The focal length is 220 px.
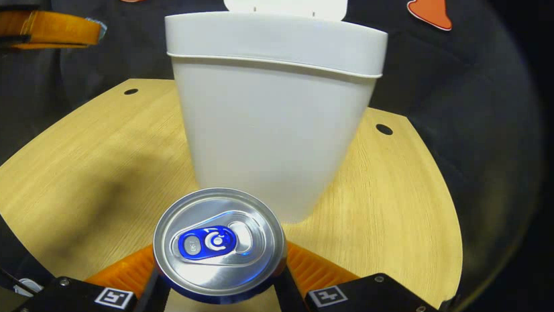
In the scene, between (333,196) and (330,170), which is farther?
(333,196)

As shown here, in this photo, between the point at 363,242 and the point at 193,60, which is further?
the point at 363,242

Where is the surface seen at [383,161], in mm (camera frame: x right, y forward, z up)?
(250, 454, -15)

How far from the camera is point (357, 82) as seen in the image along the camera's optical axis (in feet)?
0.526

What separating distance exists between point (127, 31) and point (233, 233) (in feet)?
2.639

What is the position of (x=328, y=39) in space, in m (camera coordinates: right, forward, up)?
(0.046, 0.139, 0.098)

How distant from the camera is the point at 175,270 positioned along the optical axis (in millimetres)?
84

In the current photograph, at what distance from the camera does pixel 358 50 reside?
14.1 cm

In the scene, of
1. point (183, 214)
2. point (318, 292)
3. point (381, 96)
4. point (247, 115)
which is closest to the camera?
point (318, 292)

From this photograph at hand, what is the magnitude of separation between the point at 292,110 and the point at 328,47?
0.071 m

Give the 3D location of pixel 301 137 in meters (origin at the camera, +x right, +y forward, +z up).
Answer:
(0.024, 0.204, 0.019)

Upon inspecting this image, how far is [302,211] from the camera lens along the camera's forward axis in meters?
0.287

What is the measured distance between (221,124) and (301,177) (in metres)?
0.109

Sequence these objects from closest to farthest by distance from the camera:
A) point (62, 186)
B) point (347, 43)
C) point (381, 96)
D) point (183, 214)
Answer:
point (183, 214) → point (347, 43) → point (62, 186) → point (381, 96)

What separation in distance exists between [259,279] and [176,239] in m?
0.050

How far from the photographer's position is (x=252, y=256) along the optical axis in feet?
0.325

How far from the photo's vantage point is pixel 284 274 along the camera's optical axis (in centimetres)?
10.4

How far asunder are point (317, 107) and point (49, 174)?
55.6cm

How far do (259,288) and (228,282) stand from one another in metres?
0.017

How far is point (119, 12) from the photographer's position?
41.1 cm

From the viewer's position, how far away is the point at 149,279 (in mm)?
79

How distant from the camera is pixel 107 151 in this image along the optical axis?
1.222 ft

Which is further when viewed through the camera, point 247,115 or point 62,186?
point 62,186
